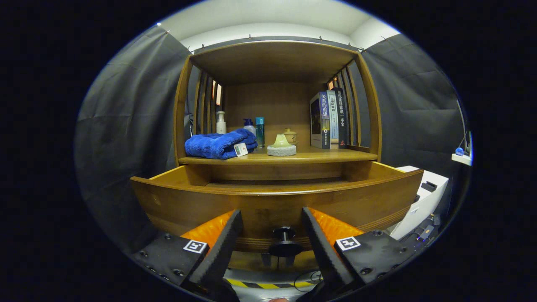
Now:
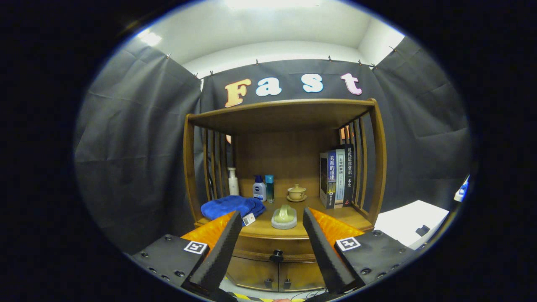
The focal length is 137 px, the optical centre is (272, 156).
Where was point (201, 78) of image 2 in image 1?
[192, 50]
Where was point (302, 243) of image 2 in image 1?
[306, 170]
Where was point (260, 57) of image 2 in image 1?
[253, 33]
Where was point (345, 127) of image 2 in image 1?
[333, 80]
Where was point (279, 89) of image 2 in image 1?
hidden
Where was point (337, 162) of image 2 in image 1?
[329, 100]
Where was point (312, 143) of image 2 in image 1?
[301, 93]
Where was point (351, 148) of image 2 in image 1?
[340, 91]
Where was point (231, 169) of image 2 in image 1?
[220, 113]
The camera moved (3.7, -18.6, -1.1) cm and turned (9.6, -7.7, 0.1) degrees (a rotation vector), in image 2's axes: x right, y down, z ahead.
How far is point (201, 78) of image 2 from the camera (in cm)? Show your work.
Same point in image 1: (192, 50)
Lens distortion: too large to triangulate
Depth ≈ 125.3 cm
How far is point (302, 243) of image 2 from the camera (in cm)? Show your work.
Same point in image 1: (306, 170)
Lens distortion: too large to triangulate
Depth ≈ 28.6 cm
